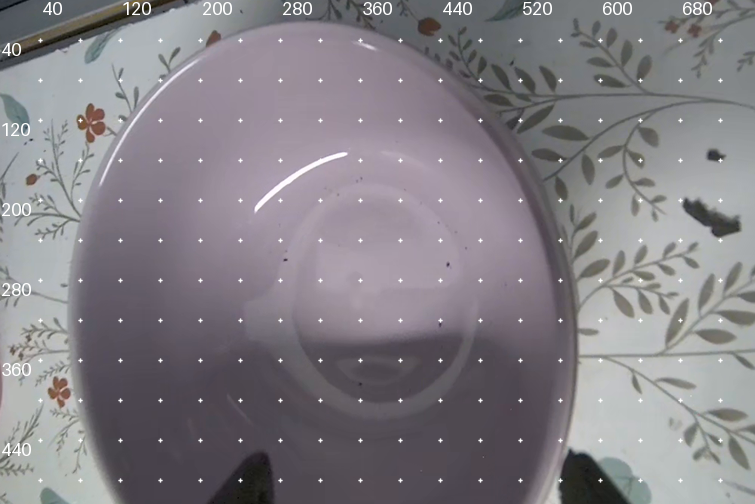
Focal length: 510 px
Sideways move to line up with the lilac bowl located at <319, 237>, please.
left by 3.9 cm
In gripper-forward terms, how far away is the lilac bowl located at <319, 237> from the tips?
about 11.8 cm
